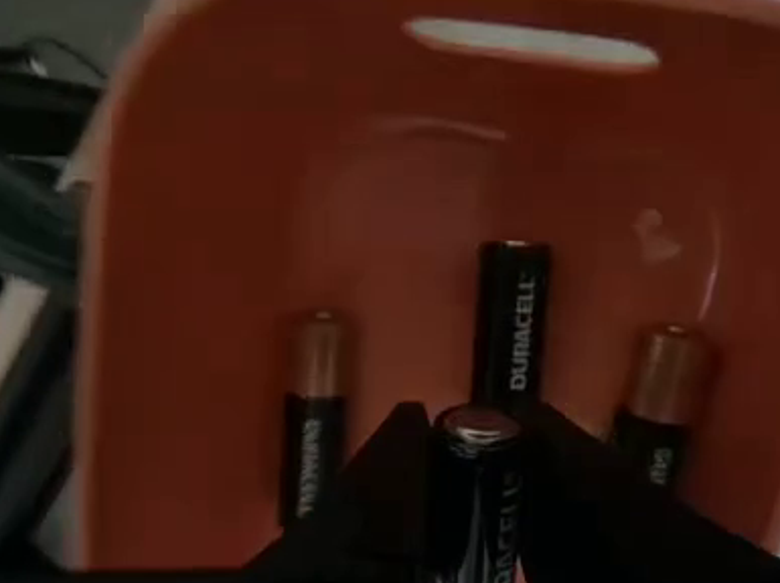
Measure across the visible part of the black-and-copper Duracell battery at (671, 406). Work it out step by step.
Real size: about 1.3 cm
Edge pixels: (629, 393), (697, 414)
Size in pixels = sqrt((697 - 629)^2 + (414 - 393)^2) = 71 px
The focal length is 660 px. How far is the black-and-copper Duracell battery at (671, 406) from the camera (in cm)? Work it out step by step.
Distance from the camera = focal length * real size / size in pixels = 660 * 1.3 / 71 = 12.1 cm
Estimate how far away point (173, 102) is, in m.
0.096
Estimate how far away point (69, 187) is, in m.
0.144
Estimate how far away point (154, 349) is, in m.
0.112
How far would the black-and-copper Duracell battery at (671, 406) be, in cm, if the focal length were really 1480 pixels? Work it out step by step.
Distance from the camera = focal length * real size / size in pixels = 1480 * 1.3 / 71 = 27.1 cm
